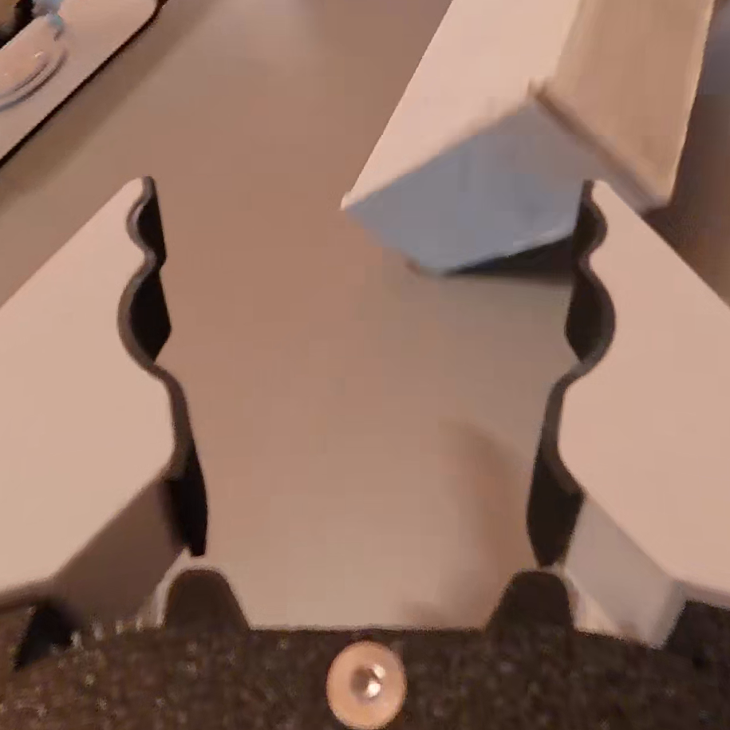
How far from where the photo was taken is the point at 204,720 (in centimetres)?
5.4

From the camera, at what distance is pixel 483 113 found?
175 mm

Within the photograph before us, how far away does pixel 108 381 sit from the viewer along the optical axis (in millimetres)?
84

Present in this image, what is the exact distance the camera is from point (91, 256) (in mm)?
104

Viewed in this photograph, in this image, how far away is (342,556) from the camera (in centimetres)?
23.0
